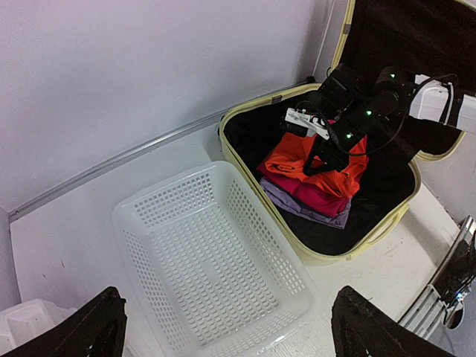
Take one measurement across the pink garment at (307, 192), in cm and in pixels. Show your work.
Actual size ≈ 21.5 cm
Edge pixels: (257, 169), (343, 210)
Size in pixels = √((343 - 257)² + (210 - 169)²) = 95 px
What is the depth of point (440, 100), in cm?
27.9
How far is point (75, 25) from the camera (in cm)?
36.4
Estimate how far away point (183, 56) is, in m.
0.56
